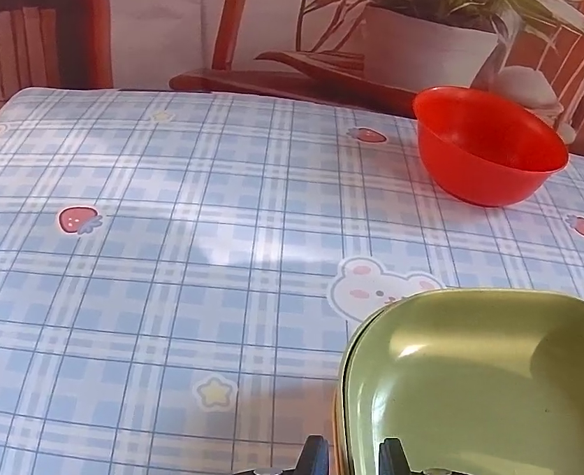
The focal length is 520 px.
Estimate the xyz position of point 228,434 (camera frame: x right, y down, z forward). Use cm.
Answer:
(-2.7, 7.8, 20.0)

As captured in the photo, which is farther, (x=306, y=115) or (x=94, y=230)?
(x=306, y=115)

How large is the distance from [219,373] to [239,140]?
0.188 m

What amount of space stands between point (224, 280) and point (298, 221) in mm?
63

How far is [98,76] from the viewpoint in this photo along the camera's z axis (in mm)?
482

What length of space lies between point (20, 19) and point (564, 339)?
20.48 inches

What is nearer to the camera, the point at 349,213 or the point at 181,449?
the point at 181,449

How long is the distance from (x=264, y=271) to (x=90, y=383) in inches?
4.14

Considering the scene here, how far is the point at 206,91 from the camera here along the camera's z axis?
1.690 feet

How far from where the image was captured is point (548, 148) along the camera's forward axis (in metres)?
0.334

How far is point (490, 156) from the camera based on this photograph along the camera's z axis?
36.7 cm

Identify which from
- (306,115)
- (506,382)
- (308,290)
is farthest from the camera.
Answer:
(306,115)

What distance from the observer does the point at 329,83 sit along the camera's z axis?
50.7 cm

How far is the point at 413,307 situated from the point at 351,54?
35.6cm

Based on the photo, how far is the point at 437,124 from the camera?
0.356 metres

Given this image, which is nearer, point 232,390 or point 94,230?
point 232,390

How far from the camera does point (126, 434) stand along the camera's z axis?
195mm

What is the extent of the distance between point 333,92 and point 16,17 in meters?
0.331

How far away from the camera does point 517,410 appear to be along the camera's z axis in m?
0.185

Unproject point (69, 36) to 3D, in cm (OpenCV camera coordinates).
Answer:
(-21.8, -20.0, 45.1)

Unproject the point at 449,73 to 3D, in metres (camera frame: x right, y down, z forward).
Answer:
(0.151, -0.167, 0.488)

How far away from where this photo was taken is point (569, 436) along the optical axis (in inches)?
6.97

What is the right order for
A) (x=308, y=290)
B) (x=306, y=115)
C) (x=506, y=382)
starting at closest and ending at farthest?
1. (x=506, y=382)
2. (x=308, y=290)
3. (x=306, y=115)
